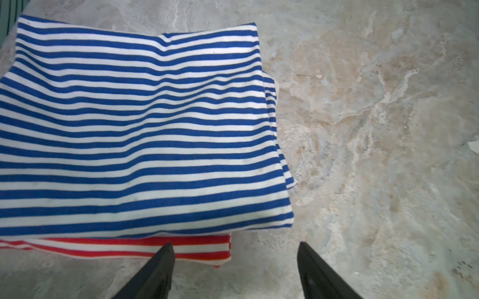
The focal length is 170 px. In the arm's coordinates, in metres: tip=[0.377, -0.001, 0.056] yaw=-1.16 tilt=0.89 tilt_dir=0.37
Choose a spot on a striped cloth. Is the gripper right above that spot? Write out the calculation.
Striped cloth: pixel (140, 150)
Spot straight below the gripper: (232, 243)
Error right in the image ≈ -0.072 m
Error up in the image ≈ 0.064 m
Image right, in the arm's axes = (cos(yaw), sin(yaw)) = (cos(-1.16), sin(-1.16)) = (0.399, -0.917)
Image up, in the arm's axes = (-sin(yaw), cos(yaw)) = (0.917, 0.399)
Move = error right × image right + error up × image up = -0.072 × (0.399, -0.917) + 0.064 × (0.917, 0.399) = (0.030, 0.092) m
Goal = tip + move = (0.377, -0.001) + (0.030, 0.092) = (0.407, 0.091) m
Distance to move = √(0.030² + 0.092²) = 0.097 m
Lined up (within 0.02 m)? 0.097 ≥ 0.02, so no
